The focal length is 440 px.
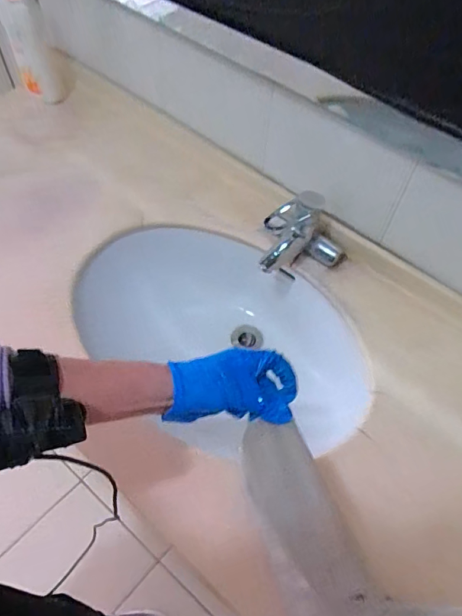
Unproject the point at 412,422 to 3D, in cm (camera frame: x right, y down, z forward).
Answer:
(24.6, 15.9, 59.2)

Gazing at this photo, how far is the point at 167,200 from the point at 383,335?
46.9 centimetres

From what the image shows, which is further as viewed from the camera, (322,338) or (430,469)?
(322,338)

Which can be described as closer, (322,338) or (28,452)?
(28,452)

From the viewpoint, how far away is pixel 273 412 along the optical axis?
426 millimetres

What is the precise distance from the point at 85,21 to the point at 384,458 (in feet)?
3.085

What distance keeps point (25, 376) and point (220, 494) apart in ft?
0.960

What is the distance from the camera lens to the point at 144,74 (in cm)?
95.4

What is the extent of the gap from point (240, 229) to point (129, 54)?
429 millimetres

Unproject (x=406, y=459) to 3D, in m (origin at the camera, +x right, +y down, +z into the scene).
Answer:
(0.238, 0.208, 0.584)

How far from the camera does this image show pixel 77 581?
44.92 inches

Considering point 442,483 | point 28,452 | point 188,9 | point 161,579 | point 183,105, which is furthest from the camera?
point 161,579

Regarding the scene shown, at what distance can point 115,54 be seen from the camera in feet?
3.111

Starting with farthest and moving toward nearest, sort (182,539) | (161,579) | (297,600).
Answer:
(161,579), (182,539), (297,600)

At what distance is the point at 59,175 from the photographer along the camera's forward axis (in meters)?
0.885

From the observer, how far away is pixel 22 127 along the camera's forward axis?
0.961m

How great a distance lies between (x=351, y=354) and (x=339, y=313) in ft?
0.238

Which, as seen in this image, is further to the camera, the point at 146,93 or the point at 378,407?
the point at 146,93

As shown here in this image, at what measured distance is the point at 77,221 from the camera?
2.717ft

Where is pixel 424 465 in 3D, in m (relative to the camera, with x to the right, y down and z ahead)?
(0.261, 0.215, 0.580)

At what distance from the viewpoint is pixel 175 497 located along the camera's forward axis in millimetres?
540

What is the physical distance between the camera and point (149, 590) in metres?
1.139
